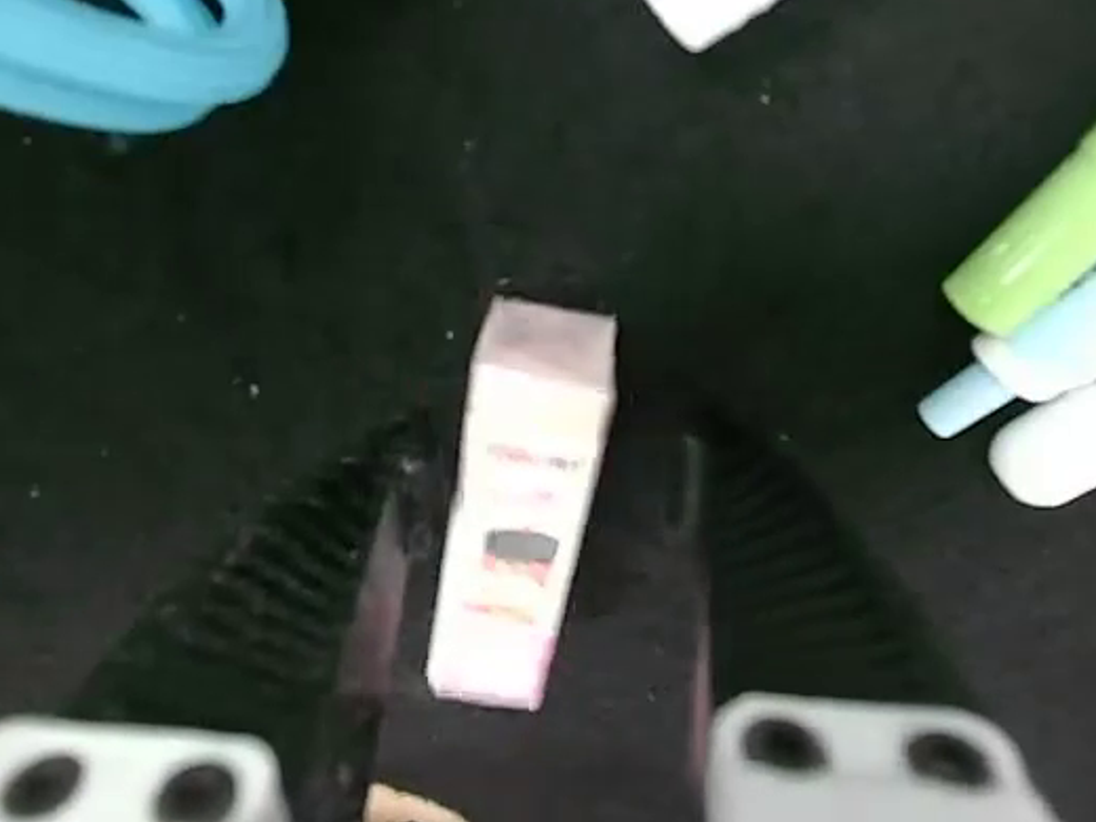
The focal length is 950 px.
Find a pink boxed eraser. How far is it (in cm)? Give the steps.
Location: (525, 536)
Edges: (458, 494), (585, 517)
Span in the image = √((585 - 458)² + (517 - 494)²) = 129 px
Real span ≈ 1.6 cm
Distance from the camera = focal length × real span / span in the image = 950 × 1.6 / 129 = 11.8 cm
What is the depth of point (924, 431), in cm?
12.4
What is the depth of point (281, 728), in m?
0.084
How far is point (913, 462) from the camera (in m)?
0.127
